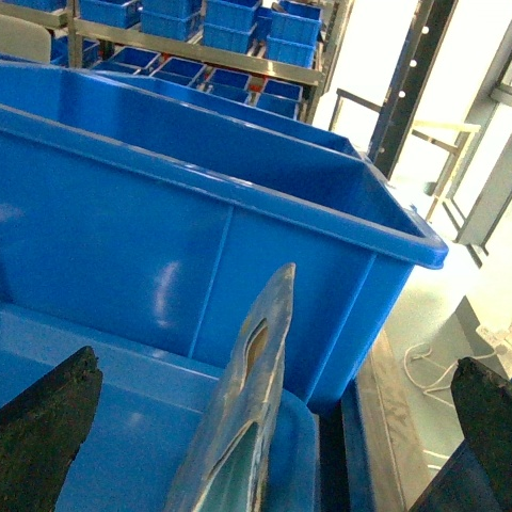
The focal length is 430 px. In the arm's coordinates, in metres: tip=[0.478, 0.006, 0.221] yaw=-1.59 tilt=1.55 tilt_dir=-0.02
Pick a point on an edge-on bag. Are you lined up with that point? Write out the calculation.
Edge-on bag: pixel (246, 417)
Going straight down, the gripper lands at: (237, 481)
Offset right in the image ≈ 0.000 m
Offset up in the image ≈ 0.012 m
Image right, in the arm's axes = (cos(yaw), sin(yaw)) = (cos(-1.59), sin(-1.59)) = (-0.019, -1.000)
Image up, in the arm's axes = (-sin(yaw), cos(yaw)) = (1.000, -0.019)
Move = offset right × image right + offset up × image up = 0.000 × (-0.019, -1.000) + 0.012 × (1.000, -0.019) = (0.012, 0.000) m
Target = tip + move = (0.478, 0.006) + (0.012, 0.000) = (0.490, 0.006) m
Distance to move = √(0.012² + 0.000²) = 0.012 m
Lined up (within 0.02 m)? 0.012 < 0.02, so yes
